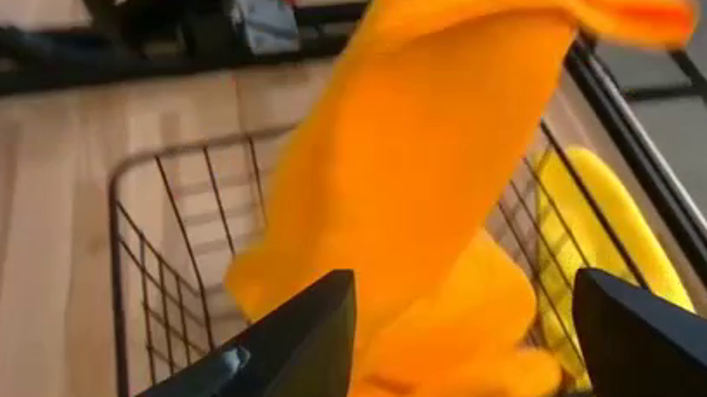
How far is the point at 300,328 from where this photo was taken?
0.080 metres

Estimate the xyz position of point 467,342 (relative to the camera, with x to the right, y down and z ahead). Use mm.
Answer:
(66, 83, 319)

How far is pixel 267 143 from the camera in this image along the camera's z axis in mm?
531

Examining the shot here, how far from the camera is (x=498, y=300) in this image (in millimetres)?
364

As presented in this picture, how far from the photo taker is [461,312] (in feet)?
1.095

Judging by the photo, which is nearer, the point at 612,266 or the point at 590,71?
the point at 612,266

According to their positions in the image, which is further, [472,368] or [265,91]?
[265,91]

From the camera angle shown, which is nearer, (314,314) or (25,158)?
(314,314)

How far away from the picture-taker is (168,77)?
22.85 inches

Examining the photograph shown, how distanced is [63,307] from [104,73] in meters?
0.237

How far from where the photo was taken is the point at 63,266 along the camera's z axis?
1.497 feet

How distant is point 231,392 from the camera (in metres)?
0.063

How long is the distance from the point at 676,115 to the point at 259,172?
5.444 ft

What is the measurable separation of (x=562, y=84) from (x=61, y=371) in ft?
1.671

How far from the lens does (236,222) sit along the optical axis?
478 millimetres

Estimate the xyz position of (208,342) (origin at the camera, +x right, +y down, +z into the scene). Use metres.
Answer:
(-0.101, 0.103, 0.419)

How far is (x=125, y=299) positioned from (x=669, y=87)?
1.876 meters

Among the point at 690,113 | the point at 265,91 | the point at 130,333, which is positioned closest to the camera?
the point at 130,333

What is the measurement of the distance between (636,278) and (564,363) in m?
0.084

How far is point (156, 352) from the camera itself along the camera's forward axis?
0.410 meters

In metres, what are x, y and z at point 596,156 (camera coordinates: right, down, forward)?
(0.232, -0.040, 0.514)

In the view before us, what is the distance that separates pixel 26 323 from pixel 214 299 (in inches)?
5.02

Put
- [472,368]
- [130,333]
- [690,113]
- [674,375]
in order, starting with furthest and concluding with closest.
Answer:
[690,113] > [130,333] > [472,368] > [674,375]
